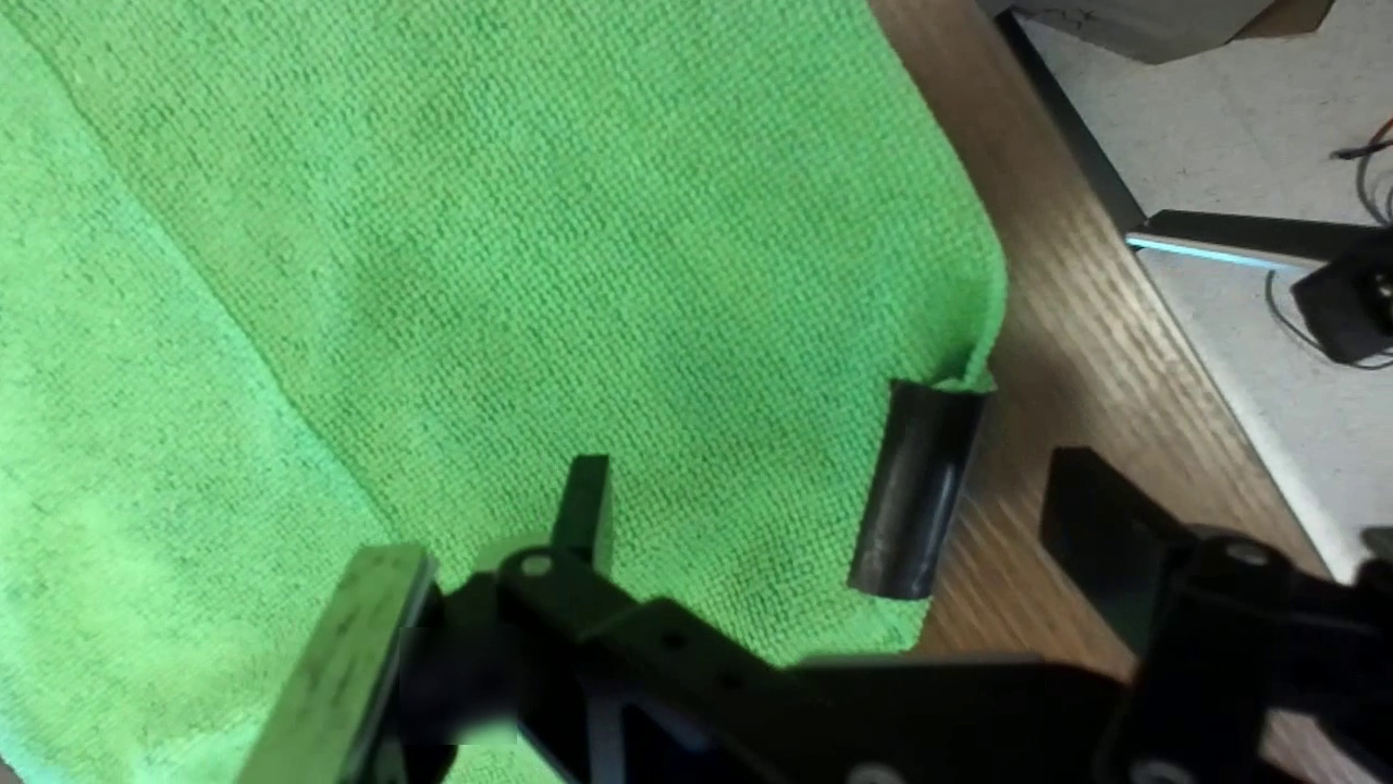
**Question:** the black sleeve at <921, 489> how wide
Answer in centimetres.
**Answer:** It measures about 1.7 centimetres.

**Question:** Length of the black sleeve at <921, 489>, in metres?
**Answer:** Roughly 0.045 metres at its longest.

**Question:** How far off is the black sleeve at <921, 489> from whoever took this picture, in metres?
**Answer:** Depth: 0.161 metres.

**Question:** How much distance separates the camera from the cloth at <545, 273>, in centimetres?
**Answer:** Roughly 17.4 centimetres.

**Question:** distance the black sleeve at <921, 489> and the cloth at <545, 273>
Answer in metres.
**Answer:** Close to 0.091 metres.

